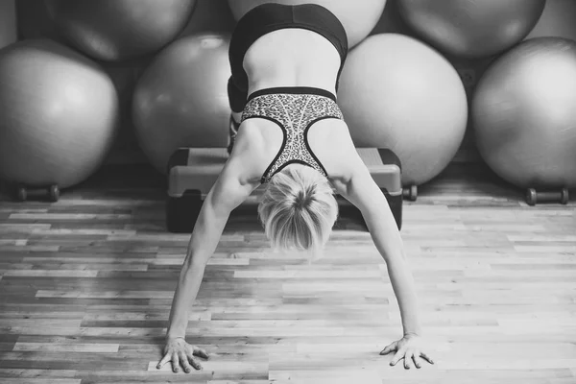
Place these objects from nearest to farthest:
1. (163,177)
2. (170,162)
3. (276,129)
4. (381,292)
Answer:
1. (276,129)
2. (381,292)
3. (170,162)
4. (163,177)

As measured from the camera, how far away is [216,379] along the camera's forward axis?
2.10 m

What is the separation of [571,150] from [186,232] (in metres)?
1.81

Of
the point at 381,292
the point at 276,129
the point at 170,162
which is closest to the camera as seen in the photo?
the point at 276,129

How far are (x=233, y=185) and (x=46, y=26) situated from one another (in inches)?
83.1

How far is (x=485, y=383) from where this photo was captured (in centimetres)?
207

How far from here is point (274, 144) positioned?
2.15m

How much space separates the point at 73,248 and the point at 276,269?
35.2 inches

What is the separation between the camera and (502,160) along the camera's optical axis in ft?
11.1

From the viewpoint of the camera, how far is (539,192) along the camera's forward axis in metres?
3.41

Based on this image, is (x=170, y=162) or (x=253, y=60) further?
(x=170, y=162)

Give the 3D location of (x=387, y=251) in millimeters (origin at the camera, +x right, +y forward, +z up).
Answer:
(313, 2170, -186)

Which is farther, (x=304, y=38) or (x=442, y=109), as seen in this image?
(x=442, y=109)

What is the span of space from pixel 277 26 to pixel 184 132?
1.00 metres

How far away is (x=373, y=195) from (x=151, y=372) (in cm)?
88

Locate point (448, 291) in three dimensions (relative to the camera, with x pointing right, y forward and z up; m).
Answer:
(0.61, 2.61, -0.38)

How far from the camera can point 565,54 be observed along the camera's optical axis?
3.21 meters

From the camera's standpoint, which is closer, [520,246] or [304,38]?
[304,38]

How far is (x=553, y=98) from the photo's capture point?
314cm

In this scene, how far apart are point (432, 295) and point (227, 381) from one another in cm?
90

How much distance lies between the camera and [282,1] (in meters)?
3.06

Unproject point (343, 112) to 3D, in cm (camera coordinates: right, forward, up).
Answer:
(26, 323, 37)

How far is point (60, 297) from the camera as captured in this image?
256 centimetres
